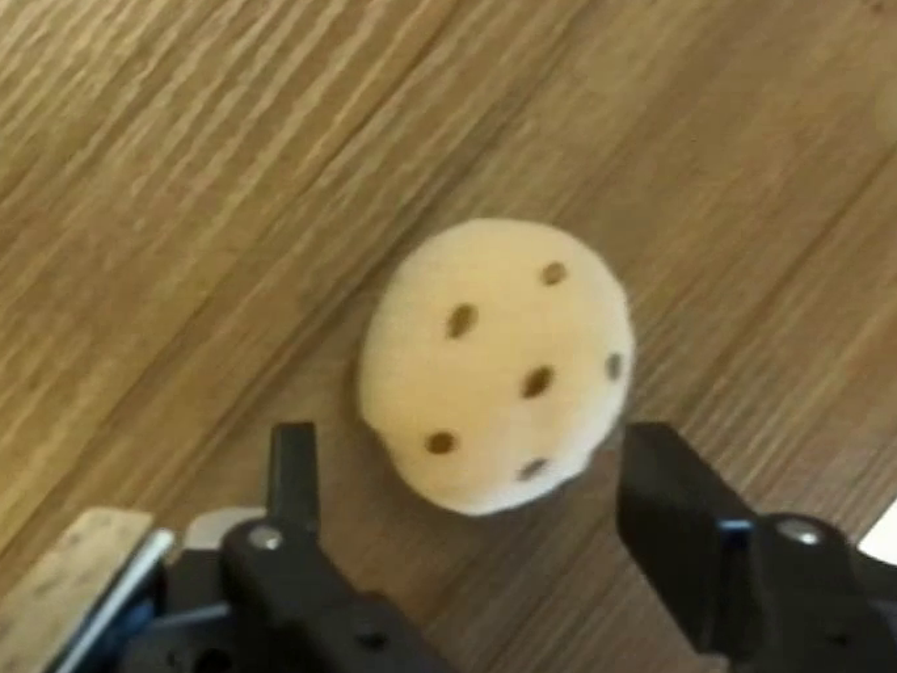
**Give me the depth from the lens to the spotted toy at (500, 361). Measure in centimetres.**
Around 16.8 centimetres.

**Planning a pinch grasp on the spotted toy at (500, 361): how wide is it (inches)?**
1.9 inches

